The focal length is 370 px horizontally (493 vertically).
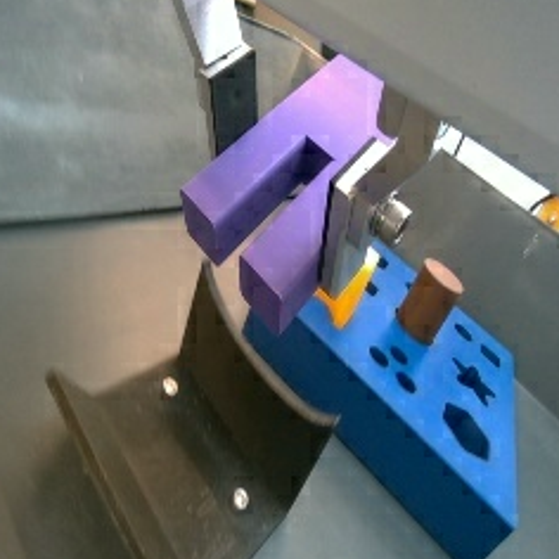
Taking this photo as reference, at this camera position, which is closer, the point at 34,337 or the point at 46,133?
the point at 34,337

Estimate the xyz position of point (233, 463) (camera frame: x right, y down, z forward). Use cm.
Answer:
(-3.1, 9.2, 24.4)

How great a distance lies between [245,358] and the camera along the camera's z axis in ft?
0.789

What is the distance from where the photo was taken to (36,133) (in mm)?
319

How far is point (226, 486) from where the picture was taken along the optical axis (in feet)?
0.758

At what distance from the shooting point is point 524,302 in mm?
518

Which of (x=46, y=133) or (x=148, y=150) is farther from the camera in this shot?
(x=148, y=150)

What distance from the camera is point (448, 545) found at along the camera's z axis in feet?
0.916

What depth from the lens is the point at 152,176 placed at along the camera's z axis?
0.405 metres

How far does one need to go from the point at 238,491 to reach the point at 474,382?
10.47 inches

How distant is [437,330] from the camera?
14.15 inches

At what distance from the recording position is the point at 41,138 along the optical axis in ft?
1.055

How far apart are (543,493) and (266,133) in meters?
0.416

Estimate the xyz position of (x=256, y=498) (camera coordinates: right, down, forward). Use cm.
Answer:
(-1.5, 10.6, 23.5)

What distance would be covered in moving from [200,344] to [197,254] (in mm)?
142

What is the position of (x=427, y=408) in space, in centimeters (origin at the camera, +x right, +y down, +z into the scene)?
(11.9, 7.8, 29.9)

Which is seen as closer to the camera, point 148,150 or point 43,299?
point 43,299

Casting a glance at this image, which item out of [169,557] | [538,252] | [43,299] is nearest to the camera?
[169,557]

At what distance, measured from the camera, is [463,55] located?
0.206 ft

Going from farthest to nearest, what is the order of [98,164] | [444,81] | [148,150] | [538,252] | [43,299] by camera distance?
[538,252], [148,150], [98,164], [43,299], [444,81]

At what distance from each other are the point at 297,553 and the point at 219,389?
0.309 feet

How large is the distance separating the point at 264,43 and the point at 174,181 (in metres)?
0.268

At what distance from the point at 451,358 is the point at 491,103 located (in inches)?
13.62
